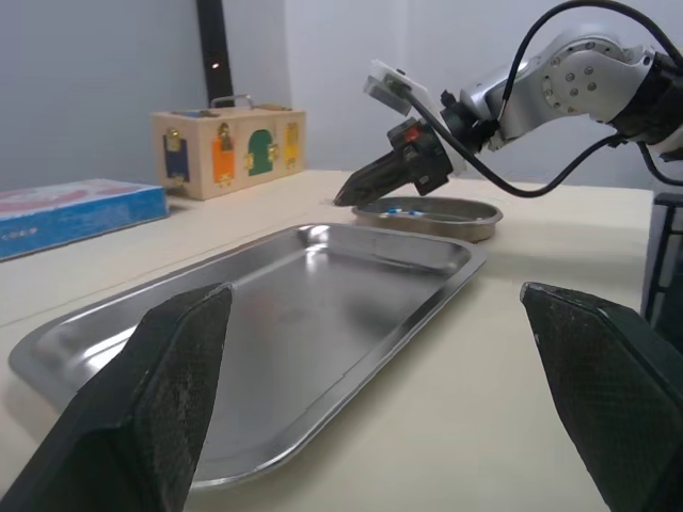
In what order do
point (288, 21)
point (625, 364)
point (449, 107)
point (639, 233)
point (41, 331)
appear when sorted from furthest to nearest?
point (288, 21)
point (639, 233)
point (449, 107)
point (41, 331)
point (625, 364)

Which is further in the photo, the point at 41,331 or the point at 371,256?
the point at 371,256

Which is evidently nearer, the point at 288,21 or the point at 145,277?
the point at 145,277

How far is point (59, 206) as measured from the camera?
0.516m

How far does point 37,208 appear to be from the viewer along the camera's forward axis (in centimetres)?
50.8

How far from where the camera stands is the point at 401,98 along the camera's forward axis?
35.3 centimetres

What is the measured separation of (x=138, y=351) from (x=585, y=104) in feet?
1.216

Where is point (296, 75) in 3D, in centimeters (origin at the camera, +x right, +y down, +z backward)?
(-10.7, -40.6, -93.3)

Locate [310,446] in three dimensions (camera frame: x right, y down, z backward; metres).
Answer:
(-0.016, 0.090, -0.200)

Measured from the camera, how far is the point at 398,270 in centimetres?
39.3

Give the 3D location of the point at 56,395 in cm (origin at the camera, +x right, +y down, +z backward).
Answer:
(-14.8, 7.1, -21.4)

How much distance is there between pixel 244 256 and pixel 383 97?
194 mm

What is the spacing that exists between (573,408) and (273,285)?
0.325m

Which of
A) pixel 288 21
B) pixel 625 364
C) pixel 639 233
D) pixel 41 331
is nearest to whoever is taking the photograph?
pixel 625 364

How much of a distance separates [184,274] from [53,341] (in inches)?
4.17

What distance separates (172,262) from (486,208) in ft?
1.201

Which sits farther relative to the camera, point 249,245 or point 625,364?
point 249,245

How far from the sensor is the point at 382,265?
1.333 feet

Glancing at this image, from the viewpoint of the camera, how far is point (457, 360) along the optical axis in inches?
10.28

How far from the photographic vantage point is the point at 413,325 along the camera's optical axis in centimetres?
25.3

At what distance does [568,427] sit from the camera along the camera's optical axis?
0.275 ft

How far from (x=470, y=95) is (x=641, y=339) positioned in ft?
1.096

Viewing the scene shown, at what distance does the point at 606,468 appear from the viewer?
72mm
